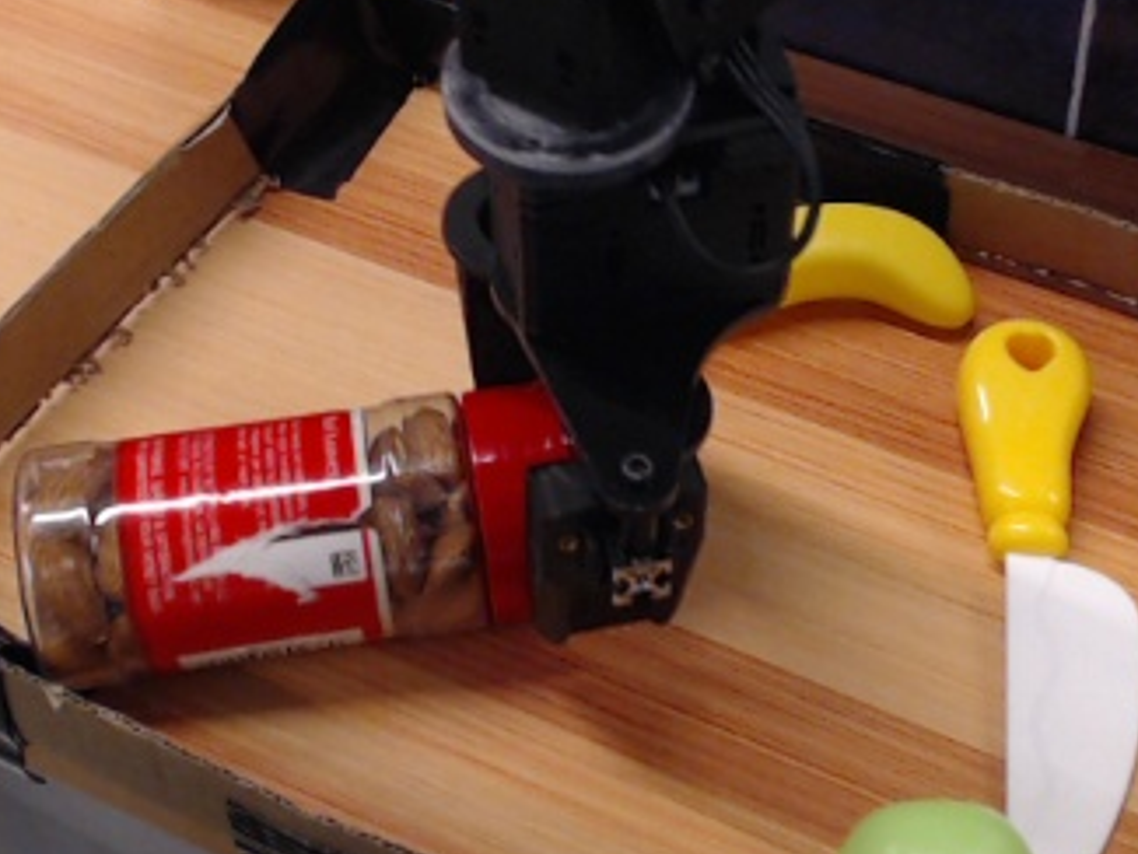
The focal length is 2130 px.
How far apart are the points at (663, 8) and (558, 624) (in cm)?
13.5
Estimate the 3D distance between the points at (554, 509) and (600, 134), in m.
0.071
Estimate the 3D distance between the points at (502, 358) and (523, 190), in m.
0.107
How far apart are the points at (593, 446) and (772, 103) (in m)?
0.063
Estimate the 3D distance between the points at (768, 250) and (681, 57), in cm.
5.6
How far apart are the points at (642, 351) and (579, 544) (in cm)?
3.4
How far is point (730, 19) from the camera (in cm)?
31.3
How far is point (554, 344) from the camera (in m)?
0.358
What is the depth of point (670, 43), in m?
0.304
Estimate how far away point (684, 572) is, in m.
0.377
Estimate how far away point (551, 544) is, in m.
0.359
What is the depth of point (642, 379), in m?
0.356
